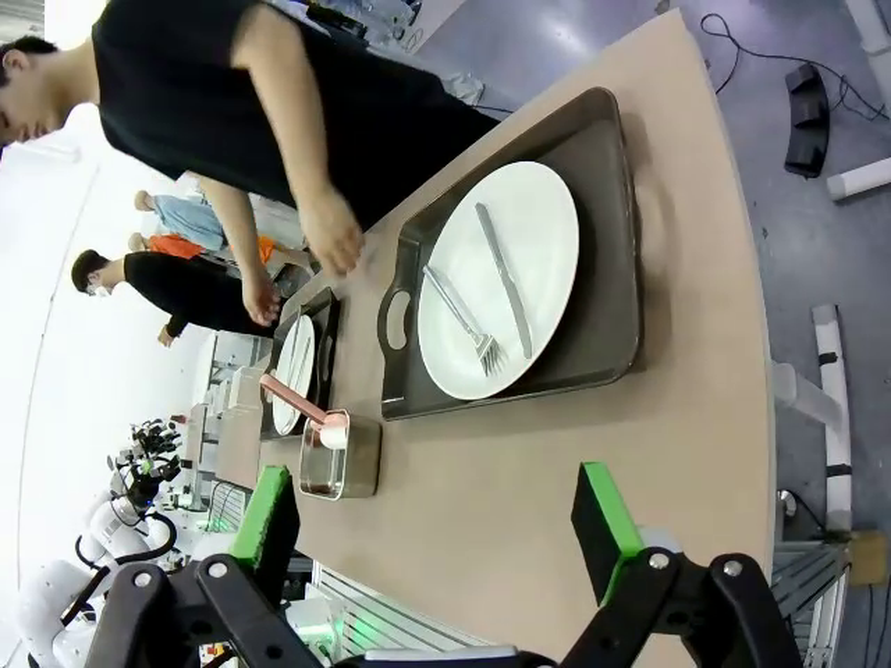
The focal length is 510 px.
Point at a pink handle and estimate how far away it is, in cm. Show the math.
Pixel: (267, 382)
Endpoints: (261, 377), (324, 420)
Size in pixels = √((324 - 261)² + (420 - 377)²) = 76 px
Actual size ≈ 11.0 cm
Distance = focal length · actual size / size in pixels = 510 · 11.0 / 76 = 73.8 cm
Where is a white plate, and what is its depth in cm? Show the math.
Pixel: (531, 202)
Endpoints: (459, 397), (537, 163)
Size in pixels = √((537 - 459)² + (397 - 163)²) = 247 px
Actual size ≈ 25.4 cm
Distance = focal length · actual size / size in pixels = 510 · 25.4 / 247 = 52.4 cm
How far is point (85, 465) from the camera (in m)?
4.065
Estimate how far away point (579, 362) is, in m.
0.416
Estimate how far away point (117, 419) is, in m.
4.393
